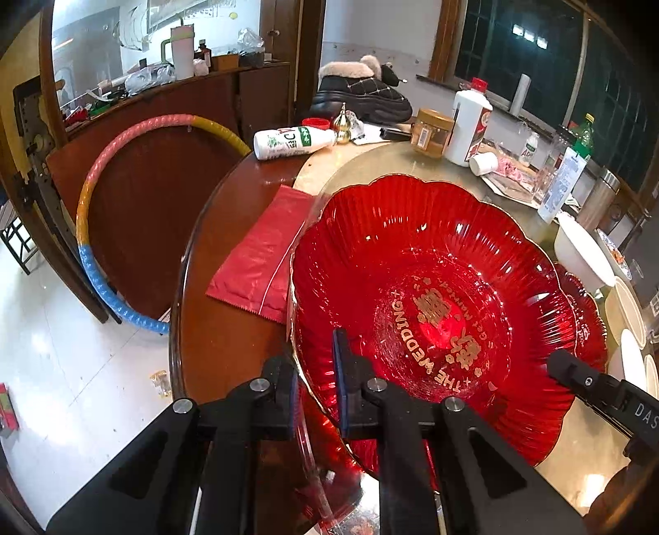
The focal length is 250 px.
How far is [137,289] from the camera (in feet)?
2.85

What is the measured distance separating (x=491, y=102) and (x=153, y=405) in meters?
2.32

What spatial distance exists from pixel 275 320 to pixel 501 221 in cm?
20.7

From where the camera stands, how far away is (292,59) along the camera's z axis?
3.555ft

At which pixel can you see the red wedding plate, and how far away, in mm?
(433, 296), 165 mm

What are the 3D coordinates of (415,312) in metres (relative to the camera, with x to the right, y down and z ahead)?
(0.065, 0.028, 0.156)

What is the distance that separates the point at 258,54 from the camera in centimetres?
89.0

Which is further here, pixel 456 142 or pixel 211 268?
pixel 456 142

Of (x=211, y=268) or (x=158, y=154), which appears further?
(x=158, y=154)

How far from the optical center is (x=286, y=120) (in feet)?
4.39

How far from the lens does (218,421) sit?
61 mm

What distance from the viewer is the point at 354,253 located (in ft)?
0.53

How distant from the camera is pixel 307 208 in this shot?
0.29 metres

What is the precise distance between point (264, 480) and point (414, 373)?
0.13m

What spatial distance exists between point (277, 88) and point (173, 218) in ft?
2.95

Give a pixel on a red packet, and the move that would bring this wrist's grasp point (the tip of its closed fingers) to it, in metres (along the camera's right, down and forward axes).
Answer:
[259, 255], offset (-0.055, -0.048, 0.106)

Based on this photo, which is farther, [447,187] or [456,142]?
[456,142]

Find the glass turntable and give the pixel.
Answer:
[412, 164]

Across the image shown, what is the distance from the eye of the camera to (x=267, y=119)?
1.21 m

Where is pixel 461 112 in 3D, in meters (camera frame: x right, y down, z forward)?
(0.263, -0.289, 0.343)
